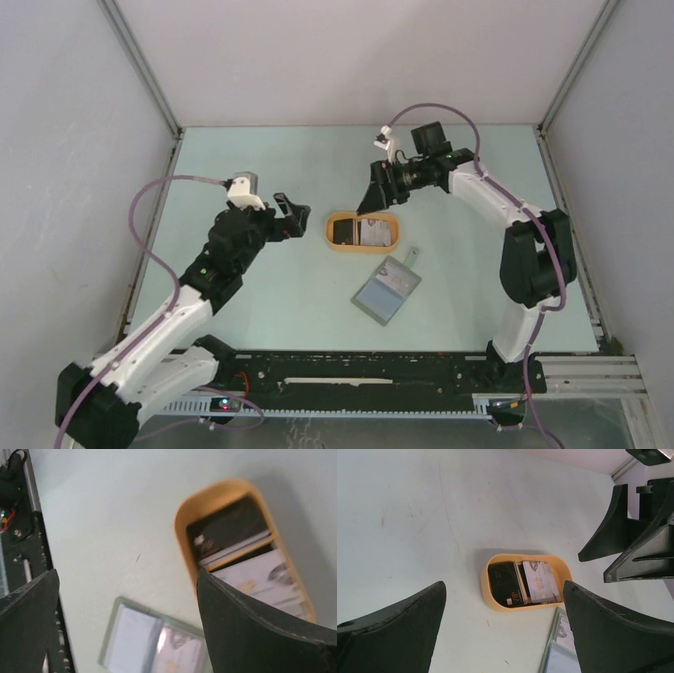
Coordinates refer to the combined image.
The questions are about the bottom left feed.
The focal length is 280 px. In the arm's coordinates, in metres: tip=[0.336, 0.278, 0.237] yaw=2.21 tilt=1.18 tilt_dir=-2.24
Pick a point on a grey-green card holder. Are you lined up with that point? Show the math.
Grey-green card holder: at (154, 650)
Going straight down, the gripper lands at: (225, 591)
Error right in the picture ≈ -0.093 m
Error up in the picture ≈ -0.074 m
Picture right, in the arm's axes = (cos(yaw), sin(yaw)) = (cos(2.21), sin(2.21)) = (-0.597, 0.803)
Picture up, in the arm's axes = (-sin(yaw), cos(yaw)) = (-0.803, -0.597)
Move = error right * picture right + error up * picture up = -0.093 * (-0.597, 0.803) + (-0.074) * (-0.803, -0.597) = (0.115, -0.031) m
Target = tip + move = (0.336, 0.278) + (0.115, -0.031) = (0.451, 0.247) m
Length of the move = sqrt(0.115^2 + (-0.031)^2) = 0.119 m
Lined up (within 0.02 m)? 0.119 >= 0.02, so no
